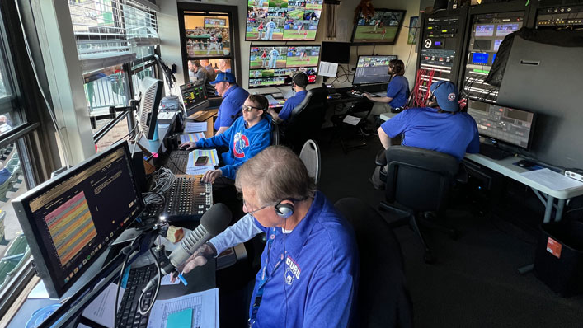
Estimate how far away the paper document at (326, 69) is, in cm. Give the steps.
Opposite edges: (318, 67), (337, 70)
Real size ≈ 30.9 cm
Size in the image = √((337 − 318)² + (70 − 67)²) = 19 px
Focal length ≈ 310 px
Depth = focal length × real size ÷ size in the image = 310 × 30.9 ÷ 19 = 504.2 cm
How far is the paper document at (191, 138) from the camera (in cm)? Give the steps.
Opposite edges: (180, 138), (205, 135)
Real size ≈ 22.7 cm
Size in the image = √((205 − 180)² + (138 − 135)²) = 25 px
Depth = focal length × real size ÷ size in the image = 310 × 22.7 ÷ 25 = 281.5 cm
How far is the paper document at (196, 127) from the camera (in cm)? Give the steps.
Opposite edges: (184, 126), (207, 127)
Real size ≈ 22.9 cm
Size in the image = √((207 − 184)² + (127 − 126)²) = 23 px
Depth = focal length × real size ÷ size in the image = 310 × 22.9 ÷ 23 = 308.7 cm
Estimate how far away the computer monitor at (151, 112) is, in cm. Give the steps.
Opposite edges: (156, 78), (146, 138)
Real size ≈ 33.8 cm
Size in the image = √((156 − 146)² + (138 − 78)²) = 61 px
Depth = focal length × real size ÷ size in the image = 310 × 33.8 ÷ 61 = 171.8 cm
